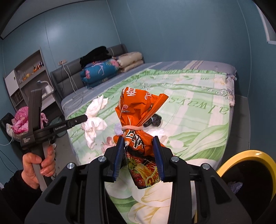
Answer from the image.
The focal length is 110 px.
Question: Would you say the black bag at (154,120) lies more than 60 centimeters from where the camera is?
Answer: No.

Question: The orange noodle bag at (138,112) from the black bag at (154,120), distance in cm? Use a full sentence.
Answer: Between the orange noodle bag at (138,112) and the black bag at (154,120), the distance is 33.4 centimeters.

Question: depth of the orange noodle bag at (138,112)
I need it in cm. Use a full sentence.
Answer: In this image, the depth of the orange noodle bag at (138,112) is roughly 12.4 centimeters.

